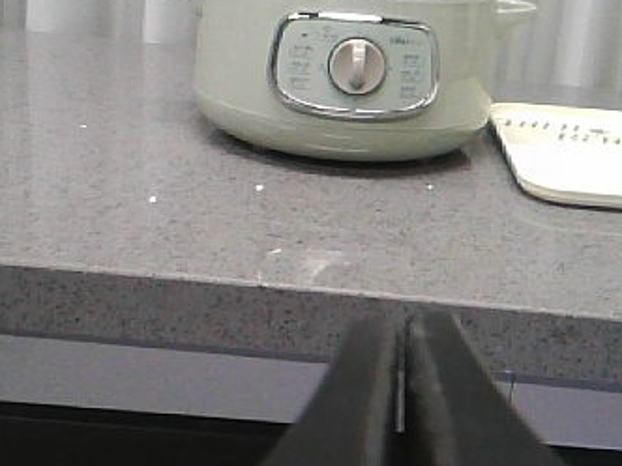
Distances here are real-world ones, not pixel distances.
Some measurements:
The segment joining point (x=238, y=21) and point (x=188, y=266) has a length of 22.9 cm.
The depth at point (x=581, y=298) is 51.0 cm.
Point (x=581, y=298) and point (x=559, y=444) are 8.9 cm apart.
Point (x=343, y=274) has a depth from the camera of 52.0 cm.
